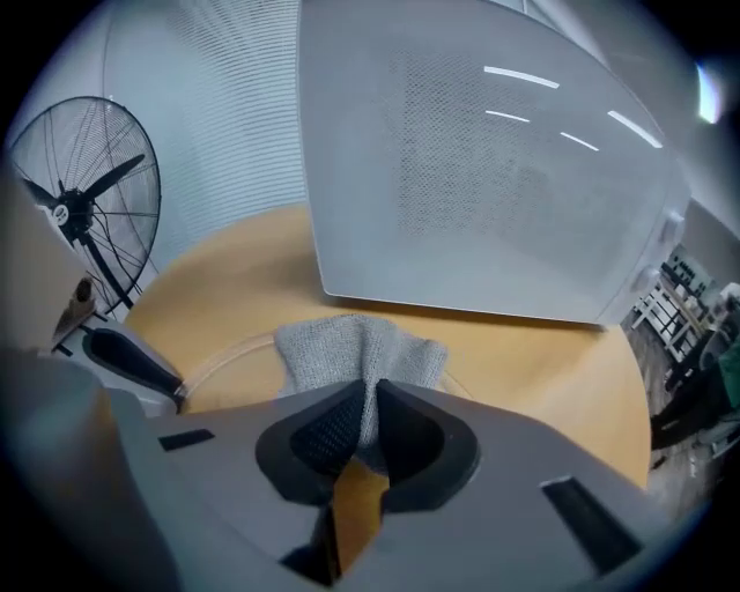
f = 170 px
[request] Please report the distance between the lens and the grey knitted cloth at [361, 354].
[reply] Roughly 11.2 cm from the viewpoint.
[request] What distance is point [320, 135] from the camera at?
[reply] I'd estimate 8.2 cm.
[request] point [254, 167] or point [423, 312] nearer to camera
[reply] Point [423, 312] is closer to the camera.
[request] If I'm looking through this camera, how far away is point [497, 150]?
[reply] Point [497, 150] sits about 7.1 cm away.
